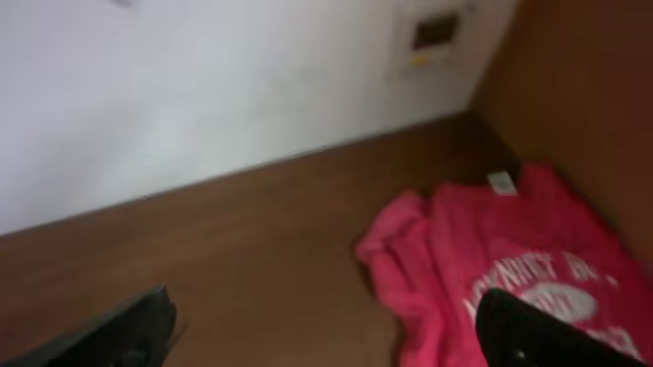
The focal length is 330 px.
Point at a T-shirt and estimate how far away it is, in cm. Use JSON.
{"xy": [470, 241], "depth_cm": 53.3}
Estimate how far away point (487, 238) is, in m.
0.537
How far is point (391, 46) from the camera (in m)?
0.519
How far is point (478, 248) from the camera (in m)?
0.527
